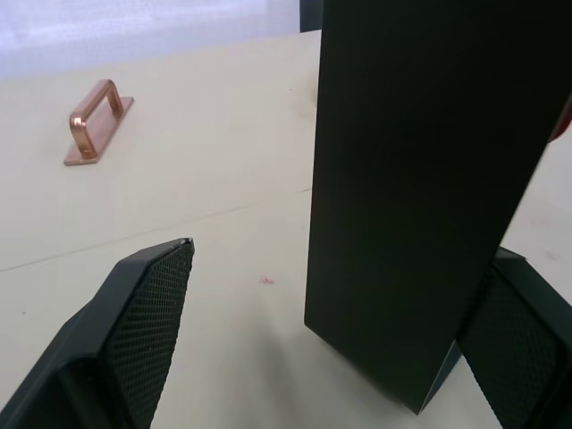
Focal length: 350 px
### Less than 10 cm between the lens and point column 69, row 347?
Yes.

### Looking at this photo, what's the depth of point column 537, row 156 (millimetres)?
60 mm.

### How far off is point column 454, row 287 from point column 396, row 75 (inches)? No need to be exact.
2 in.

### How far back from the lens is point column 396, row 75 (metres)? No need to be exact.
0.07 m.

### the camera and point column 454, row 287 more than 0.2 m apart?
No.

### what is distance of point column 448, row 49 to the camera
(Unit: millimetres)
63 mm.

